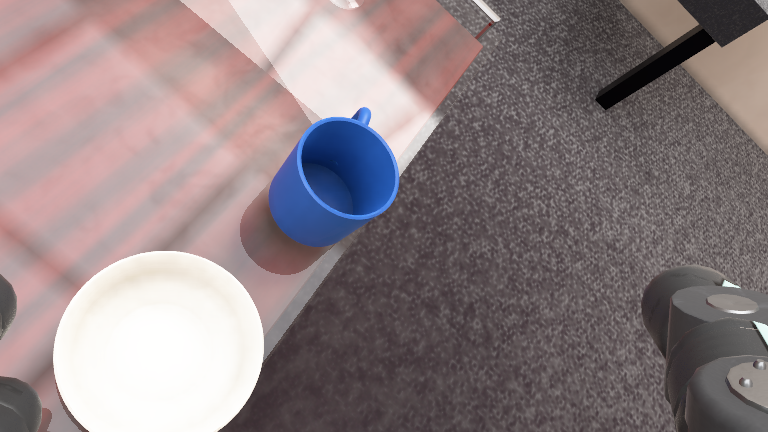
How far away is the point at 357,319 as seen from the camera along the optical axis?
54.25 inches

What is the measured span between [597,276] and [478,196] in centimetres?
48.7

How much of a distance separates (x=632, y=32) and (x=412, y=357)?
1.81 metres

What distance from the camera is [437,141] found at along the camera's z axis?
1696 mm

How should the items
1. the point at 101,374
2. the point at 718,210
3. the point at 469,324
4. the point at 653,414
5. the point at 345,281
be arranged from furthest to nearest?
1. the point at 718,210
2. the point at 653,414
3. the point at 469,324
4. the point at 345,281
5. the point at 101,374

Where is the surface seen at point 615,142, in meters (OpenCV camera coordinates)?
(0.854, -0.271, 2.108)

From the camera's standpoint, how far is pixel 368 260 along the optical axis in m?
1.45

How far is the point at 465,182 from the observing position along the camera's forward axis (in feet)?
5.55

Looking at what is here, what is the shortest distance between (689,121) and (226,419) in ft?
8.21

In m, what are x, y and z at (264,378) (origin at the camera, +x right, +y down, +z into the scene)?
(-0.257, 0.349, 1.228)

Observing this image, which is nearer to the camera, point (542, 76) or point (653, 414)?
point (653, 414)

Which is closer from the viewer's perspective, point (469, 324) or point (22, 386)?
point (22, 386)

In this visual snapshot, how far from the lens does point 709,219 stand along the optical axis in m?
2.22

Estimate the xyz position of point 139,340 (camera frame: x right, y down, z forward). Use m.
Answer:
(-0.179, 0.091, 0.417)

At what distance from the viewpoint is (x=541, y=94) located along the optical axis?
6.563 feet

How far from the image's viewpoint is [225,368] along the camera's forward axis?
43.3 centimetres

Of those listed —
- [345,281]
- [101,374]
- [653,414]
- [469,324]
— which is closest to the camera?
[101,374]

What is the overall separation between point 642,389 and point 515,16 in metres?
1.34

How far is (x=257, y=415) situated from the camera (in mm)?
1196

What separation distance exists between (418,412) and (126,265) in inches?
43.09

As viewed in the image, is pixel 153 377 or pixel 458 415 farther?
pixel 458 415

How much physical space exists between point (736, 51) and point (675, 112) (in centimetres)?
36.0

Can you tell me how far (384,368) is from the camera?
1.37 meters
